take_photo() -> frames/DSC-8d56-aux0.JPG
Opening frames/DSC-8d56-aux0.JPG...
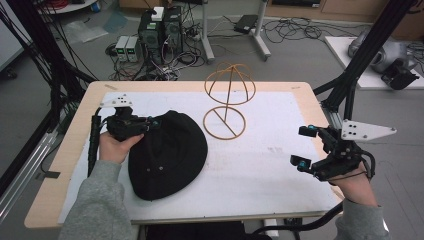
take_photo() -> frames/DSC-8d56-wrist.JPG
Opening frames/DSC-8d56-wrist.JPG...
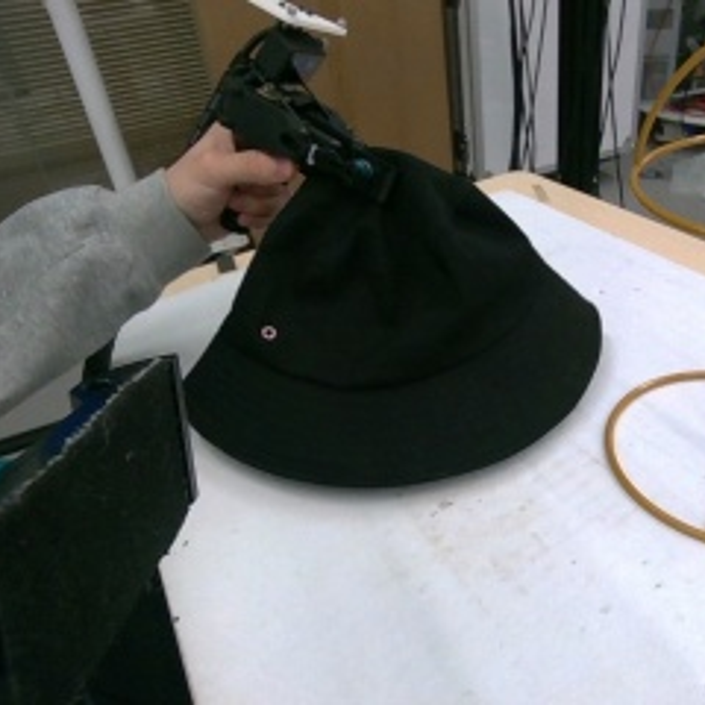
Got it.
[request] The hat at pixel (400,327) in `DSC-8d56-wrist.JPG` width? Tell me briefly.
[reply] Best guess: 9.0 inches.
